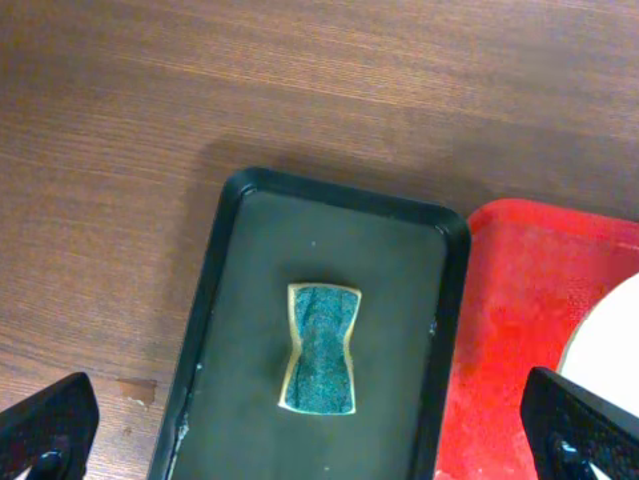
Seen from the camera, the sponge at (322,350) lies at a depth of 31 centimetres.
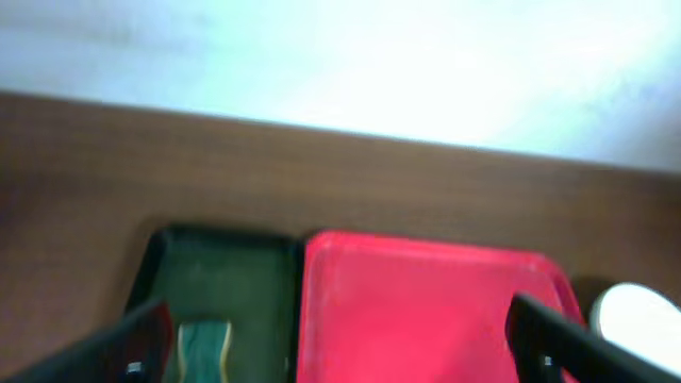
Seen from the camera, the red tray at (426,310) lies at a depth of 47 centimetres.
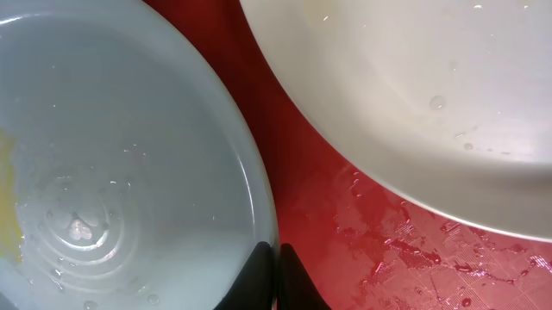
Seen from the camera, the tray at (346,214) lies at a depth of 10 centimetres.
